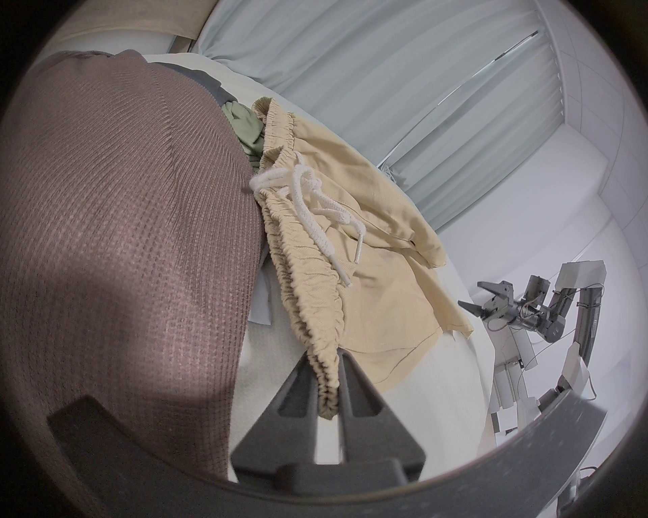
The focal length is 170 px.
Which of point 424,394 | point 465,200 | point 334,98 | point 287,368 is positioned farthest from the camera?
point 465,200

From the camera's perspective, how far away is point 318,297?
8.4 centimetres

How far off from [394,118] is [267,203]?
1333 mm

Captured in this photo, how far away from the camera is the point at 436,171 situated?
131.8cm

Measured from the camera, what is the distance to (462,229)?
176.0cm

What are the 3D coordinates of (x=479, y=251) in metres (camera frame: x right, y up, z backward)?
(1.820, 0.088, -1.629)

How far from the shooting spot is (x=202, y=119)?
9.5 centimetres

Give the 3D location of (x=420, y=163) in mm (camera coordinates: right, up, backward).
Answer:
(802, 792, -1228)

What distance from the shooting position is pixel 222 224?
80 millimetres

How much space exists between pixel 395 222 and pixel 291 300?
16.5 centimetres

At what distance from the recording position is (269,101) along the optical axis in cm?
16.1

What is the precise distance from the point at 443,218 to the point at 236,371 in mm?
2319

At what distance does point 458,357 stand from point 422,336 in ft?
0.565

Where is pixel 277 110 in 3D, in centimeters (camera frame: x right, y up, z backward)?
(-5.1, 16.5, -15.4)

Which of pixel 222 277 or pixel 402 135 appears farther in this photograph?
pixel 402 135

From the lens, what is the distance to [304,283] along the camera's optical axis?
80 millimetres

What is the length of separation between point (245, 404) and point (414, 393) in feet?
0.548

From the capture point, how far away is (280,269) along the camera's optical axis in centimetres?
8.7

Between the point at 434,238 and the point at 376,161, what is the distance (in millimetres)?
1214

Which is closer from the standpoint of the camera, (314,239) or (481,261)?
(314,239)

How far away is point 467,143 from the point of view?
1.059 metres

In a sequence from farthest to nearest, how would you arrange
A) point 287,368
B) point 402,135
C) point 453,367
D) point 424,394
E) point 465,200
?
point 465,200
point 402,135
point 453,367
point 424,394
point 287,368

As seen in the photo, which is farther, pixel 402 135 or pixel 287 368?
pixel 402 135
